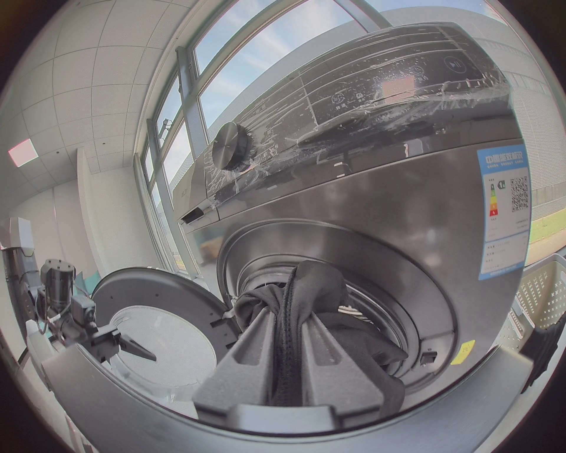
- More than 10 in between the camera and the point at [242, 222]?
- nope
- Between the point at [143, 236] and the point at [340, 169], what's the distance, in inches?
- 167.9 in
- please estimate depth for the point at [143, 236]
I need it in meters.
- 2.780 m
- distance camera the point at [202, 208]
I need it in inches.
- 9.9 in
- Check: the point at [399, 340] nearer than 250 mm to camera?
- yep
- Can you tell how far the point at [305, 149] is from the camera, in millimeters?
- 123 mm
